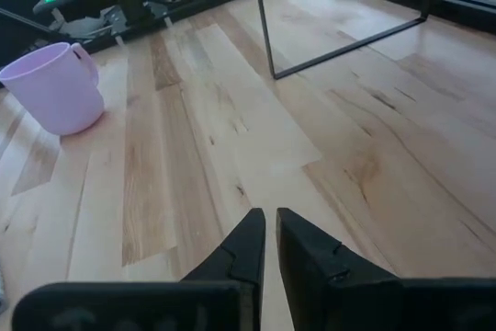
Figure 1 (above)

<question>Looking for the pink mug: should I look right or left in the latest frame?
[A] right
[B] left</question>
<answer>B</answer>
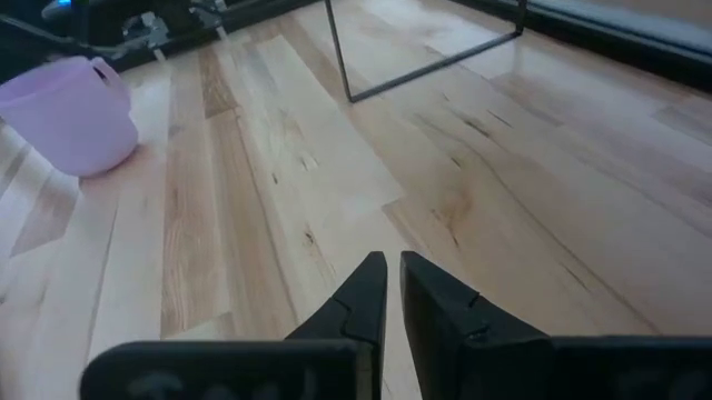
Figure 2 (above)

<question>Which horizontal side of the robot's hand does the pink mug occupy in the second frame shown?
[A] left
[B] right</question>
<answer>A</answer>
